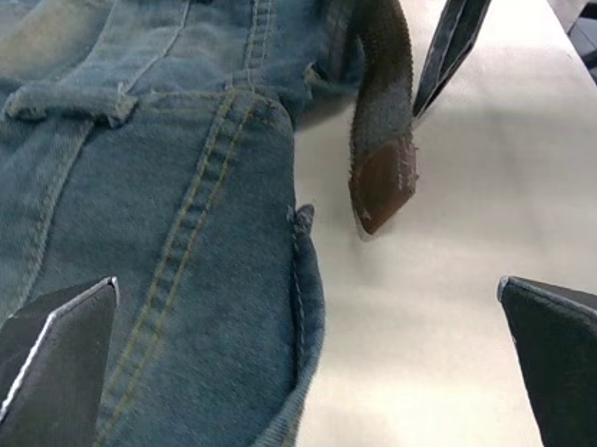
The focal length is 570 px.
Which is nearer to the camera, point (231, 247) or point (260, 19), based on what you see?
point (231, 247)

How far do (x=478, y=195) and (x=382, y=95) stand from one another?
2.28 inches

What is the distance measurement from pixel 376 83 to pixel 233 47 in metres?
0.107

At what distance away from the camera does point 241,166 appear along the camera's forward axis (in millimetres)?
216

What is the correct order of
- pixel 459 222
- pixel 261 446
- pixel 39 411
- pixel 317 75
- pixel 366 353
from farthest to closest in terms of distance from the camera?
pixel 317 75
pixel 459 222
pixel 366 353
pixel 261 446
pixel 39 411

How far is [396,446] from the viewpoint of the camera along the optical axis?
0.161m

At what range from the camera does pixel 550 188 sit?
245 mm

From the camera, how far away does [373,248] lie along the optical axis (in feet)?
0.719

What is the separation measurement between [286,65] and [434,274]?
0.139 meters

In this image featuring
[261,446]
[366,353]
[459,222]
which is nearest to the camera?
[261,446]

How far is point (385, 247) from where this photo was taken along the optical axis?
220 millimetres

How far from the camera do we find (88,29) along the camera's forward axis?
334mm

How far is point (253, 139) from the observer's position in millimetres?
222

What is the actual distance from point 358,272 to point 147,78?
0.449ft

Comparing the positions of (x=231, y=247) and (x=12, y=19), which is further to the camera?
(x=12, y=19)

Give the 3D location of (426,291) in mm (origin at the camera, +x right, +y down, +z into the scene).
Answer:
(46, 25, 204)

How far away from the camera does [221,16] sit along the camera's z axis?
0.333 meters

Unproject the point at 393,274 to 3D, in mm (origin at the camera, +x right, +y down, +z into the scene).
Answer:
(35, 19, 210)

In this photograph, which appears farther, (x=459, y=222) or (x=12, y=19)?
(x=12, y=19)

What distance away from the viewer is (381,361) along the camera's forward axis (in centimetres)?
18.2

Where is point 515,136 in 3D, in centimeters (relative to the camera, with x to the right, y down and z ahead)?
(10.0, -4.0, 27.0)

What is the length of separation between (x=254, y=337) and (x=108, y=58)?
0.614ft

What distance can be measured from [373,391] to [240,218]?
77 mm
